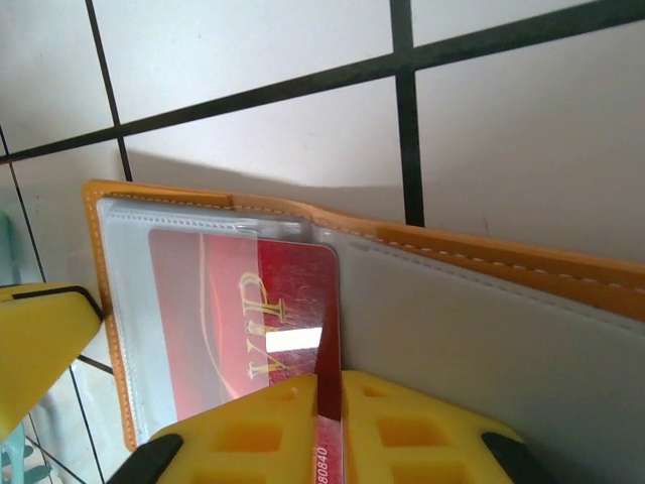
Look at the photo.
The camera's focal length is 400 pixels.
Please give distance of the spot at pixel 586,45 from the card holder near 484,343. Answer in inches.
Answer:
1.9
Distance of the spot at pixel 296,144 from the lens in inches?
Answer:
3.5
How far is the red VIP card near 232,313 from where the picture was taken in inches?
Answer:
3.8
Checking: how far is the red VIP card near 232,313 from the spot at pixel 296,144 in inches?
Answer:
1.7
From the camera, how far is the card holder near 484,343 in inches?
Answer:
2.7
